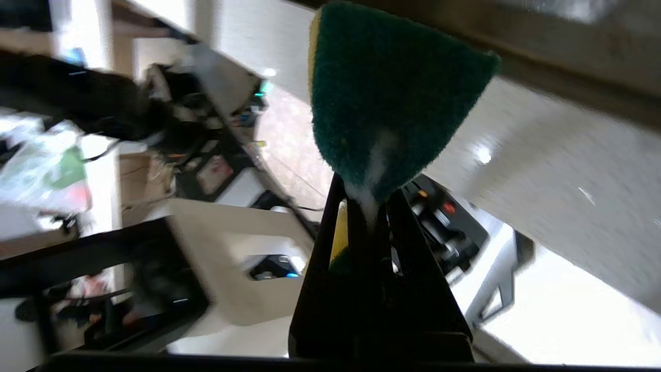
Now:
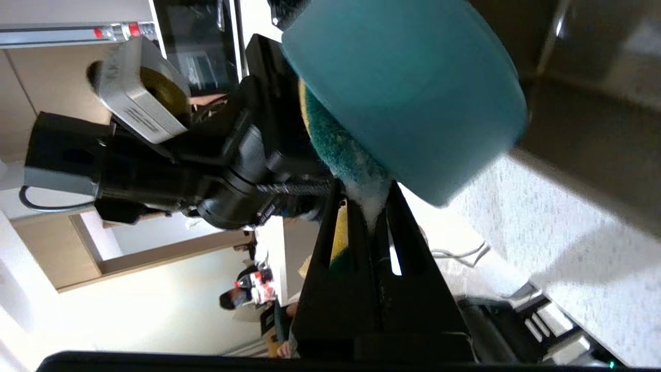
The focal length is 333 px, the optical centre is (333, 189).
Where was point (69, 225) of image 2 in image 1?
out of view
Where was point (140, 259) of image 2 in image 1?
out of view
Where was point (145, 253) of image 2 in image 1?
out of view
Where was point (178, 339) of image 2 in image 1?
out of view
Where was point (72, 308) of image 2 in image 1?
out of view
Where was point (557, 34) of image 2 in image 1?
out of view
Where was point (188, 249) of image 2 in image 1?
out of view
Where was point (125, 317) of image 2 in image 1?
out of view
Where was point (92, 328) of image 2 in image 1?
out of view
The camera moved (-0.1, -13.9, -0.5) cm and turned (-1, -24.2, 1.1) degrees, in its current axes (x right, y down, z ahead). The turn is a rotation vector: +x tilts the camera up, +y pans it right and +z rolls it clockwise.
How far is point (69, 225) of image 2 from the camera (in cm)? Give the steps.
In image 1: out of view, so can't triangulate
Estimated depth ~ 333.9 cm
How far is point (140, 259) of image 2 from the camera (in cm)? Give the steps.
In image 1: out of view, so can't triangulate
Estimated depth ~ 398.7 cm
